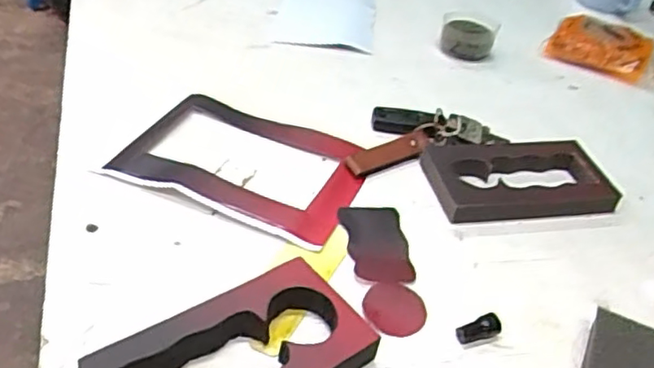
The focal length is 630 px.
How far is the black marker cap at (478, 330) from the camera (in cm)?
39.9
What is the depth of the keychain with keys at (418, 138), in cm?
55.6
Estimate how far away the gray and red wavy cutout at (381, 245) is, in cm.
45.8
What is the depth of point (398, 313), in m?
0.408
